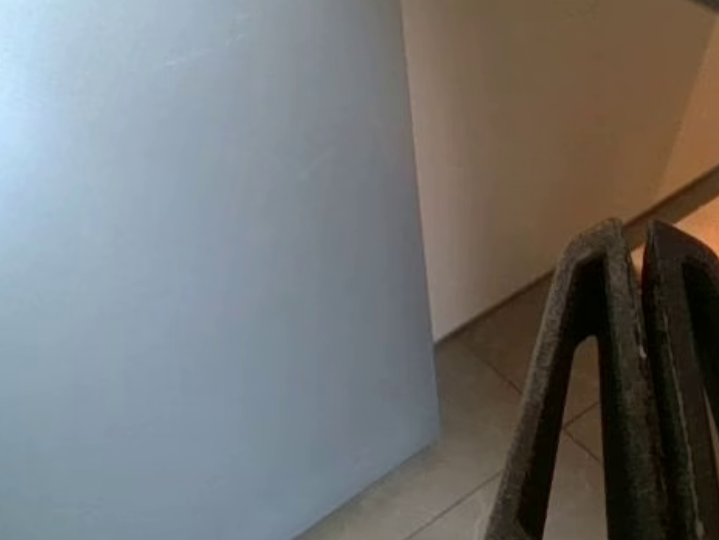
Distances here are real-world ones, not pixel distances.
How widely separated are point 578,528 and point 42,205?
27.31 inches

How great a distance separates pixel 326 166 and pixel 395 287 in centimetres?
19.3

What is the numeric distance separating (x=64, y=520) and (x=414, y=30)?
559 millimetres

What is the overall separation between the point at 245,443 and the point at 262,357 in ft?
0.362

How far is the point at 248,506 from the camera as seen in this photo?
1.117 meters

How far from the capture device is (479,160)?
1.148 m

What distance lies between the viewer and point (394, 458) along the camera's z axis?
4.071 ft

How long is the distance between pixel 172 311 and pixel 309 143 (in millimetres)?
185

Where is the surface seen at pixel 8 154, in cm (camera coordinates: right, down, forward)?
(-23.5, -7.9, 75.1)

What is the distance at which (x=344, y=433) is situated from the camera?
45.31 inches

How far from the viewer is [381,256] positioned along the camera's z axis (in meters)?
1.027

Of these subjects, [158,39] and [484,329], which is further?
[484,329]

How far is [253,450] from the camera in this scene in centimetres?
107.5

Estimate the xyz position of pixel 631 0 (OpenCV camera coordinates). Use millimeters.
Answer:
(317, -316, 1145)

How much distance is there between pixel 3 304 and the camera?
32.08 inches

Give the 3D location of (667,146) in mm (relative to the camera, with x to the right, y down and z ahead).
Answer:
(427, -174, 1359)

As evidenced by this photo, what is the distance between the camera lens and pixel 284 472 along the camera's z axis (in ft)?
3.686

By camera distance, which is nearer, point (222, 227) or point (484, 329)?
point (222, 227)

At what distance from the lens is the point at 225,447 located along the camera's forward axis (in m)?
1.046

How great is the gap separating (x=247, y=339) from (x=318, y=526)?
1.174 feet

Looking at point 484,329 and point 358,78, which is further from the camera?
point 484,329
